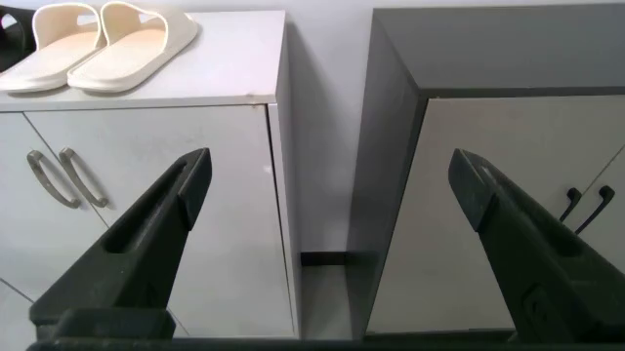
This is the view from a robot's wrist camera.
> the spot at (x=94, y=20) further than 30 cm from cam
yep
